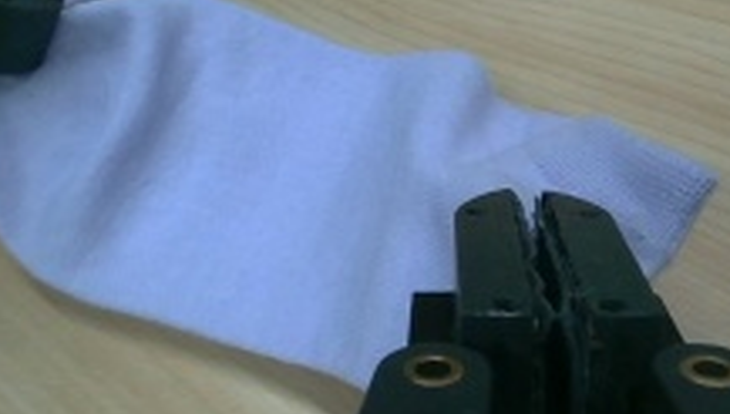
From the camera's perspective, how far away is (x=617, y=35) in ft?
0.63

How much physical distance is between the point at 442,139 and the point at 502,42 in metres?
0.05

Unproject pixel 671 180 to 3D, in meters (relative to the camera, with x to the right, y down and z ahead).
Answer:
(0.058, -0.005, 0.131)

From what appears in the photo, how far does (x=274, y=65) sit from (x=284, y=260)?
0.06 meters

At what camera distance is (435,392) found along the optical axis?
6.8 cm

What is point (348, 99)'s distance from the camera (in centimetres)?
19.1

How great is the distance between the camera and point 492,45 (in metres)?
0.20

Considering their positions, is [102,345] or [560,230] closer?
[560,230]

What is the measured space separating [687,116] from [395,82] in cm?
7.4

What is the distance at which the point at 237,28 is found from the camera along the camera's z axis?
0.20 metres

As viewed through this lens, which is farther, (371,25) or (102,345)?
(371,25)

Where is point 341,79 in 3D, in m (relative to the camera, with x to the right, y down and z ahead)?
(-0.006, -0.034, 0.194)

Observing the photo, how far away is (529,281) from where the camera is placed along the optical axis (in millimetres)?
85

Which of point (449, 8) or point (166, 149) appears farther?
point (449, 8)

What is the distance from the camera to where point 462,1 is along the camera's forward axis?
0.698 feet

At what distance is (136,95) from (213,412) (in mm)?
79

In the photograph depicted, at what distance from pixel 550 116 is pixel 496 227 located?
0.277 ft

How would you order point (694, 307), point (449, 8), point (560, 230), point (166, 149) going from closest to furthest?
1. point (560, 230)
2. point (694, 307)
3. point (166, 149)
4. point (449, 8)

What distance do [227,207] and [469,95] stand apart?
0.213ft

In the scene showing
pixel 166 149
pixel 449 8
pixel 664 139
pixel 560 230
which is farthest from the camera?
pixel 449 8

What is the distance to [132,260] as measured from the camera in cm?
18.4

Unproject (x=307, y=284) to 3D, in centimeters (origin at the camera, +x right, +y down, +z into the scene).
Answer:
(-1.2, 1.8, 16.9)

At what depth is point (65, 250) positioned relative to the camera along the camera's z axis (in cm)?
18.6
